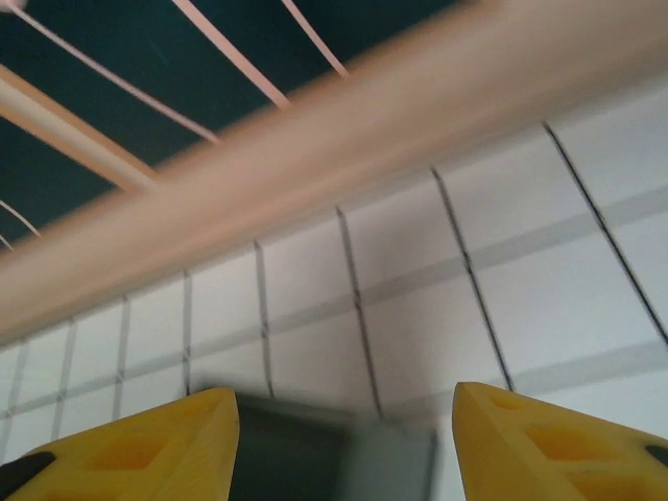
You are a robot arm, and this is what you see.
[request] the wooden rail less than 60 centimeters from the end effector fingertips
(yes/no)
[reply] yes
